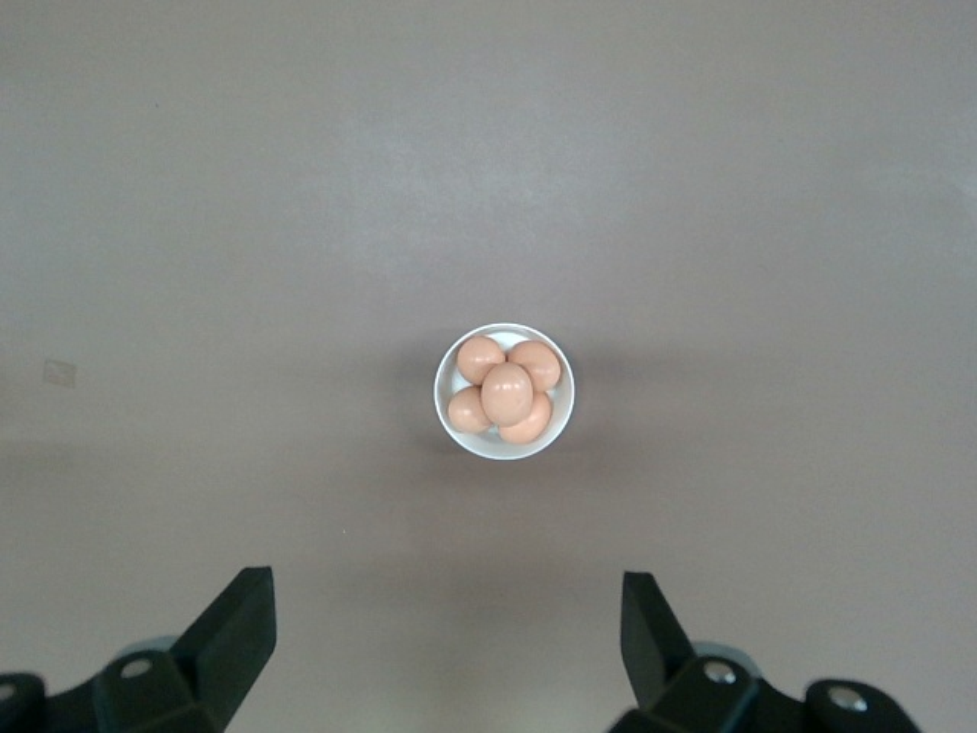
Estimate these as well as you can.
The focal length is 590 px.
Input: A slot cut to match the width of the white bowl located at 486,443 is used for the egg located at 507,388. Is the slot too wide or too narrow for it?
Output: Too wide
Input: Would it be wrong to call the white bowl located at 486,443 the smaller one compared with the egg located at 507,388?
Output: Yes
